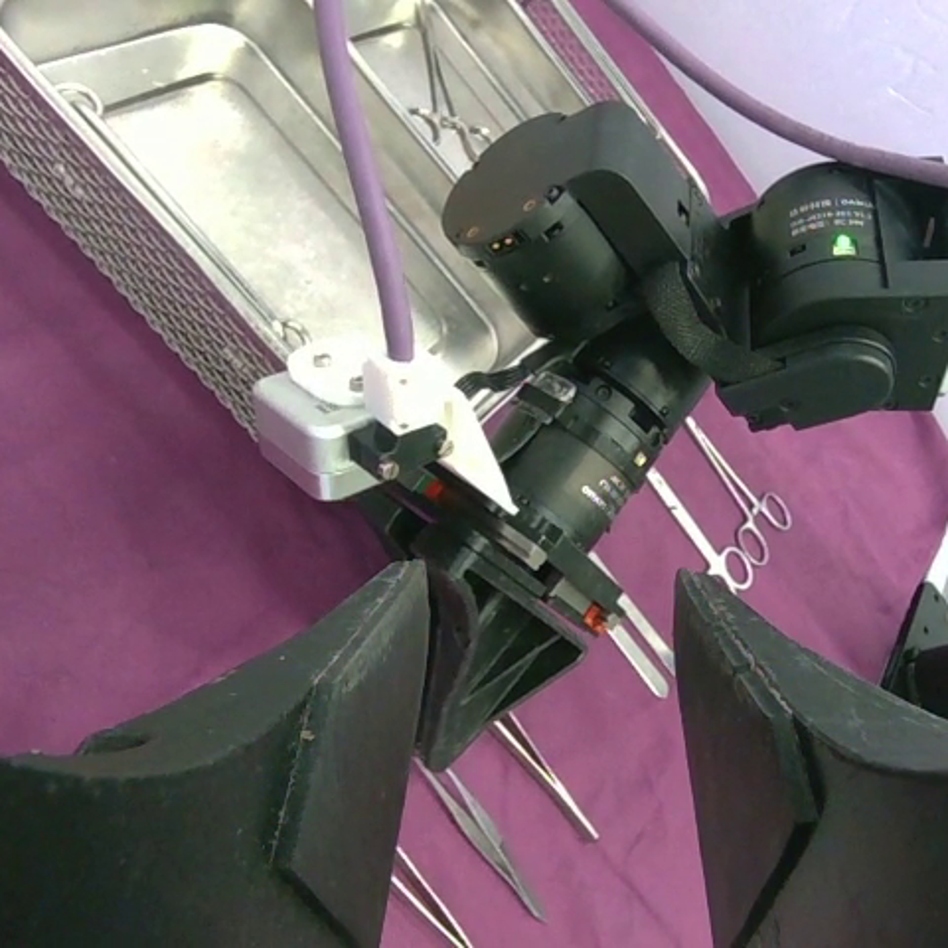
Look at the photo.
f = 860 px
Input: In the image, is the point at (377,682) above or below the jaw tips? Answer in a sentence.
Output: The point at (377,682) appears below the jaw tips in the image.
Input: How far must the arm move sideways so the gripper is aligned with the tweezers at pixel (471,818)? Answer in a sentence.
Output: With respect to the gripper tips, the lateral displacement of the tweezers at pixel (471,818) is 36 mm to the left.
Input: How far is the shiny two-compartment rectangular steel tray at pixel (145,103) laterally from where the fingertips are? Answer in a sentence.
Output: I need to move sideways to line up with the shiny two-compartment rectangular steel tray, and the move is 189 mm to the left.
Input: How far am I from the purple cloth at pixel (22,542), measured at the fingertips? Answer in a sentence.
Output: From the fingertips, the distance to the purple cloth comes to 237 mm.
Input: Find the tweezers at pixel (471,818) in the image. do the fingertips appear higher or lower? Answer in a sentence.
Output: In the image, the fingertips appear higher than the tweezers at pixel (471,818).
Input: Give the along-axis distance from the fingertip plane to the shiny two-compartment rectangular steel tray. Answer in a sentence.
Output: The along-axis distance from the fingertips to the shiny two-compartment rectangular steel tray works out to 301 mm.
